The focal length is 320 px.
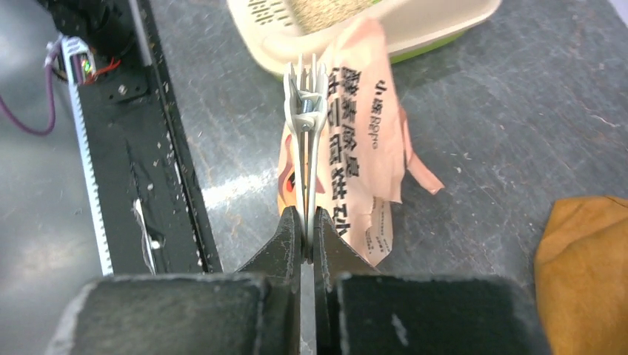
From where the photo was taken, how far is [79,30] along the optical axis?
0.409 meters

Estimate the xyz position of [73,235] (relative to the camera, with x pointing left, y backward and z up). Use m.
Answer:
(0.324, -0.428, -0.078)

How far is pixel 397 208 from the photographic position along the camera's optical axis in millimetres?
435

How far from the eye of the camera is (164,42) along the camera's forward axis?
1.650ft

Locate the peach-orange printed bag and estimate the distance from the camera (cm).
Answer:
(366, 140), 31.2 cm

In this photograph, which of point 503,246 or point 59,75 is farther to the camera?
point 59,75

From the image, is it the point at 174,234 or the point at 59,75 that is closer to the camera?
the point at 174,234

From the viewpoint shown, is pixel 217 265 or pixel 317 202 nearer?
pixel 317 202

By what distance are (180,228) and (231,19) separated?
33.7 cm

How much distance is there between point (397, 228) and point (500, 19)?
0.379 metres

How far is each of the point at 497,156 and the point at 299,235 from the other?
0.437 meters

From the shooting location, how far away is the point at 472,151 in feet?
1.486

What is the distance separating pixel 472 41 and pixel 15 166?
2.314 ft

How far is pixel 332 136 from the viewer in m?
0.289

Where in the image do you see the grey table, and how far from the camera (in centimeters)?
(503, 133), 45.9 centimeters

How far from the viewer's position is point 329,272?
0.253ft

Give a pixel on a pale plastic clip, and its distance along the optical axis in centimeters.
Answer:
(305, 126), 14.5 centimeters

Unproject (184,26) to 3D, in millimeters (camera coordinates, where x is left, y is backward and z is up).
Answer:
(206, -509, 244)

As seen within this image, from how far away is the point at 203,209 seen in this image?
1.447ft

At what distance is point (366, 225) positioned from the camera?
28.6 cm
